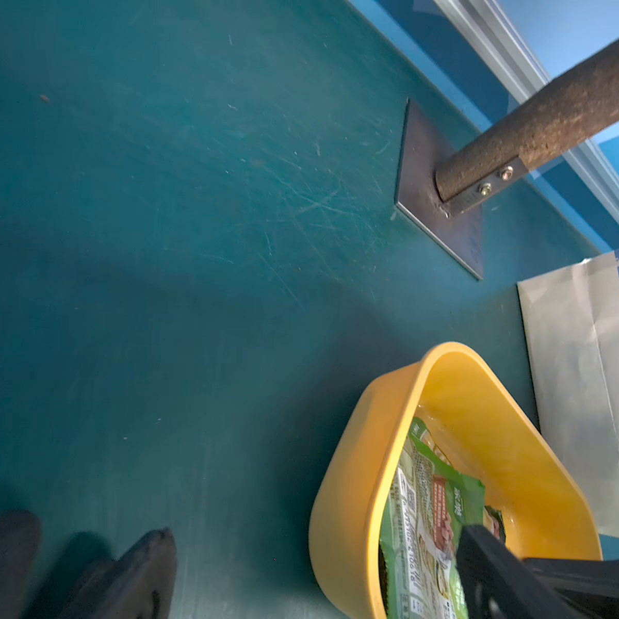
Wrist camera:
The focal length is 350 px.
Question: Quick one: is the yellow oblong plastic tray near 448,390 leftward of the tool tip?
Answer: no

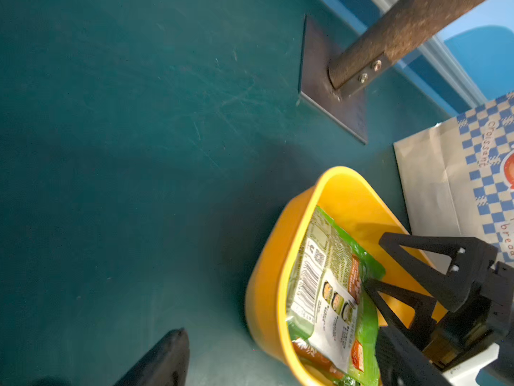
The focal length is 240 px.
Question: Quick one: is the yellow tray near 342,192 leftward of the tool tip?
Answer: no

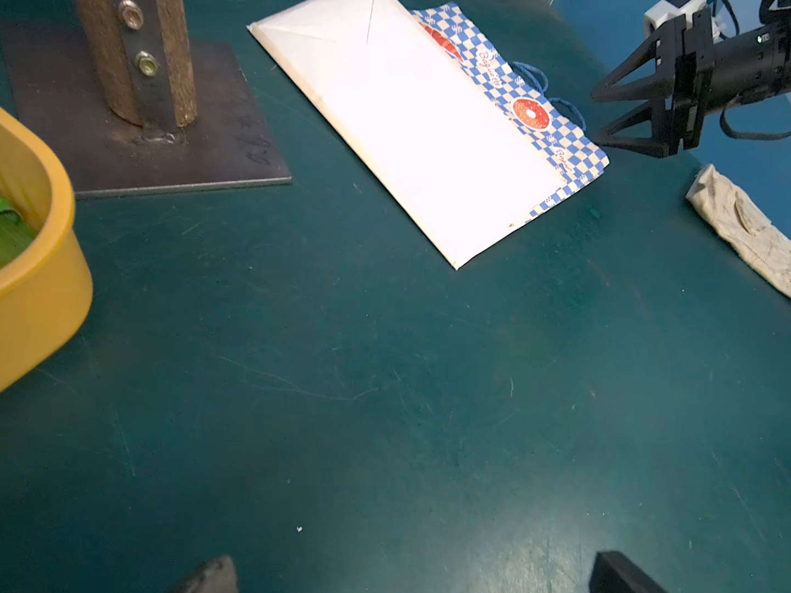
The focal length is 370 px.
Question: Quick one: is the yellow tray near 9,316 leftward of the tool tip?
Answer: yes

